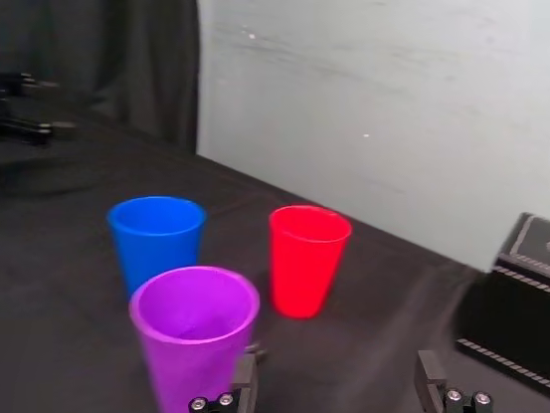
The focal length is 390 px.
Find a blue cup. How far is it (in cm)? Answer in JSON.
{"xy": [175, 221], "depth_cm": 31.6}
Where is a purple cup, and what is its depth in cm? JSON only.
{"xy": [193, 313], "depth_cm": 24.7}
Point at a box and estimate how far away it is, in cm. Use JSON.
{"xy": [542, 317], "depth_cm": 28.3}
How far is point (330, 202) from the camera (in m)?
0.890
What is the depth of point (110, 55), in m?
0.837
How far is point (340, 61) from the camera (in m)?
0.769
